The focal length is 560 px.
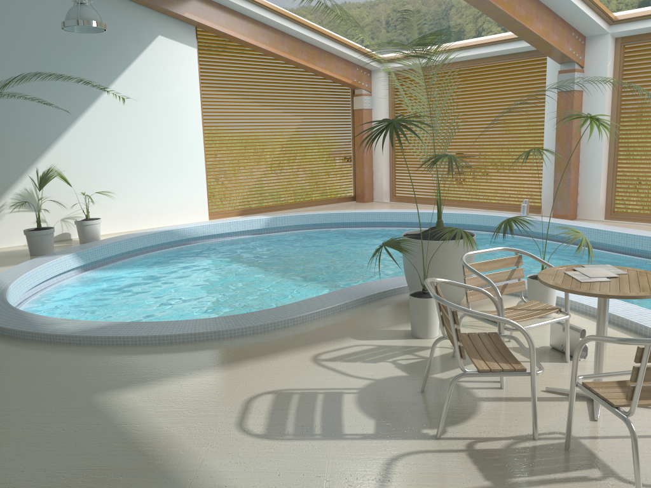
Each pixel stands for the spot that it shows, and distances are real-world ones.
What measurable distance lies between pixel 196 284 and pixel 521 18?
589 cm

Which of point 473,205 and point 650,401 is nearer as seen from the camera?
point 650,401

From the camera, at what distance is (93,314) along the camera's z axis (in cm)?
612

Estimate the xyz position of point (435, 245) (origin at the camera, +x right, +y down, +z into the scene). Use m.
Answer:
(0.94, 0.01, 4.82)

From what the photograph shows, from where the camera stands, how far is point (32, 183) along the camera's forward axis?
354 inches

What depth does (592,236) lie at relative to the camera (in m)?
8.57

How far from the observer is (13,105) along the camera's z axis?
8.68 meters

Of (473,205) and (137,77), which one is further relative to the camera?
(473,205)

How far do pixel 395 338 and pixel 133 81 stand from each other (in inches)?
300

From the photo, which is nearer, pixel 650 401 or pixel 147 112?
pixel 650 401

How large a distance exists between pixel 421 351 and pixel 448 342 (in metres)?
0.27

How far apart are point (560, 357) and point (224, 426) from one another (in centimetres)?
232

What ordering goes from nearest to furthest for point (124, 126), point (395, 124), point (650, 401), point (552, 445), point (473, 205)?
point (650, 401) < point (552, 445) < point (395, 124) < point (124, 126) < point (473, 205)

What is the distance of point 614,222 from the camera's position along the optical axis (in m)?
9.42

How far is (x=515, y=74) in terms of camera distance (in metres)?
10.9

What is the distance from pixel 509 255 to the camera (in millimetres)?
8406

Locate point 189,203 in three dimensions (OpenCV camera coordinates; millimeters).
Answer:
(-2605, -775, 10820)

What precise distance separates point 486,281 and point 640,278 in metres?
0.85

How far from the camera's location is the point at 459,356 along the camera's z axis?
2.83 m

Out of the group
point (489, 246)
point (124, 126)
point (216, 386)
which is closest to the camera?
point (216, 386)

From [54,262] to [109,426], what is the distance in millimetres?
4967

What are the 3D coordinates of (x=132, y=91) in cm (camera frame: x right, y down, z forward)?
(-337, -267, 985)

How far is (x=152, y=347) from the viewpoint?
4.33 meters
